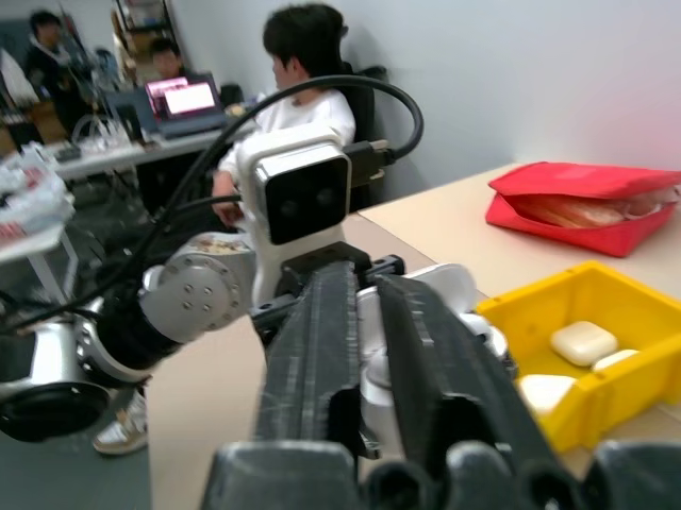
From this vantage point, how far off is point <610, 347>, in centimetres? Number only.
39.6

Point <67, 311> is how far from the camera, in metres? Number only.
0.305

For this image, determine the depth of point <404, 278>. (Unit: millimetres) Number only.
96

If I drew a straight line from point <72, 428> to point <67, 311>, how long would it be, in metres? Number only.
0.084

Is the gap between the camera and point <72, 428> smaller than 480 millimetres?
yes

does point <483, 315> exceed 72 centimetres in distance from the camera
no

